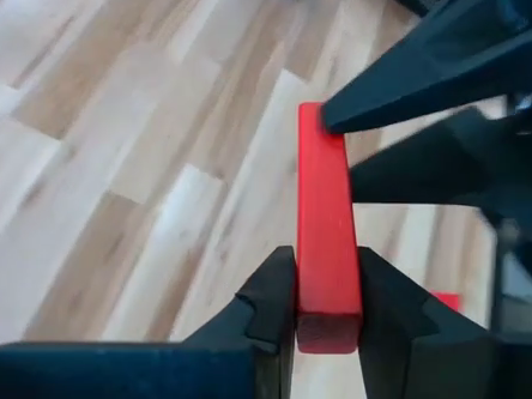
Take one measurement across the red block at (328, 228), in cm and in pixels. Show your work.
Real size ≈ 1.4 cm
Endpoints: (297, 228), (353, 228)
Size in pixels = 353 - 297 = 56 px
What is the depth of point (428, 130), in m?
0.161
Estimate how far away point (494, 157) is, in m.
0.149
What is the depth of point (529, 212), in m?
0.142
